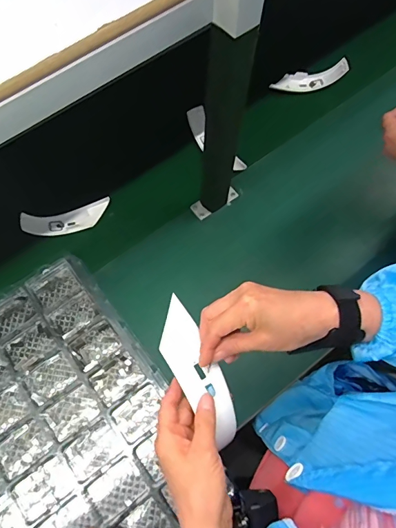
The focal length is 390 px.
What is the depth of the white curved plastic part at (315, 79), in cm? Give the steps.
Opposite edges: (269, 88), (349, 65)
Real size ≈ 20.0 cm
Apparent size = √((349 − 269)² + (88 − 65)²) = 83 px
Depth = focal length × real size / apparent size = 390 × 20.0 / 83 = 94.0 cm
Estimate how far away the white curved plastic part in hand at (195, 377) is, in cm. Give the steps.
Opposite edges: (166, 317), (233, 437)
Real size ≈ 14.8 cm
Apparent size = √((233 − 166)² + (437 − 317)²) = 137 px
Depth = focal length × real size / apparent size = 390 × 14.8 / 137 = 42.1 cm
